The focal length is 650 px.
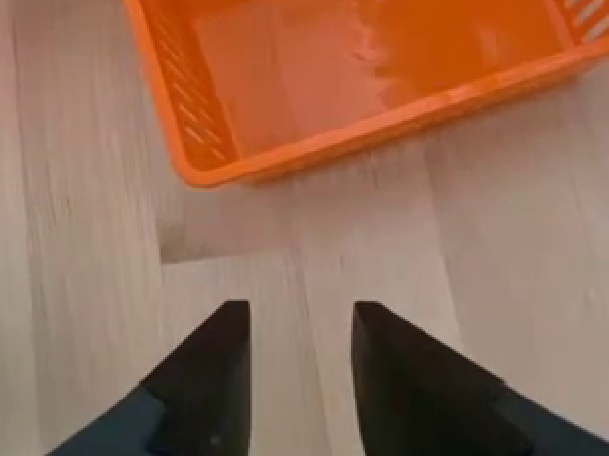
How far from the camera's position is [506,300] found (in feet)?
0.692

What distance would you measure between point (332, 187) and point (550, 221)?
7.1 cm

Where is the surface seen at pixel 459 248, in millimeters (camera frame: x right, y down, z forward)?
(49, 7, 214)

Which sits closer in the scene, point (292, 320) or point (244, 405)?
point (244, 405)

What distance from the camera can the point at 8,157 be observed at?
219 mm

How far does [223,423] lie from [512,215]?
169 millimetres

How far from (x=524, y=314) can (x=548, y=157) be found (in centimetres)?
5.3

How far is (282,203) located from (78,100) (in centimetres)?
8.2

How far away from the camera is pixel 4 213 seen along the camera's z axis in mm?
215

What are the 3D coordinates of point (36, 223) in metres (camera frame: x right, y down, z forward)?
(-0.093, -0.002, 0.215)

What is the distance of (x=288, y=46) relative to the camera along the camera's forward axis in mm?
226

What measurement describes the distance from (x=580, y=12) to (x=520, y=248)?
81 mm

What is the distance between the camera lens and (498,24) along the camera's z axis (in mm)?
228

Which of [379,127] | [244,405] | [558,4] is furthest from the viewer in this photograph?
[558,4]

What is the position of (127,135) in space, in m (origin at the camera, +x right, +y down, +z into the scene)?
(-0.062, -0.032, 0.221)

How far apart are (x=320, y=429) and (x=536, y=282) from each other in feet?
0.273

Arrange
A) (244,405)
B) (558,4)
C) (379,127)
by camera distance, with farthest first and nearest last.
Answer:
1. (558,4)
2. (379,127)
3. (244,405)

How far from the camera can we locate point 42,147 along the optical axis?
0.721 ft

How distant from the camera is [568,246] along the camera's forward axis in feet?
0.703

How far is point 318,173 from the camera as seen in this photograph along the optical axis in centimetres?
21.8

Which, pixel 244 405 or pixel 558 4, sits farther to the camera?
pixel 558 4

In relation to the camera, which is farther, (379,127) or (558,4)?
(558,4)

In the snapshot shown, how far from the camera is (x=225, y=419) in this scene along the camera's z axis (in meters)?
0.068
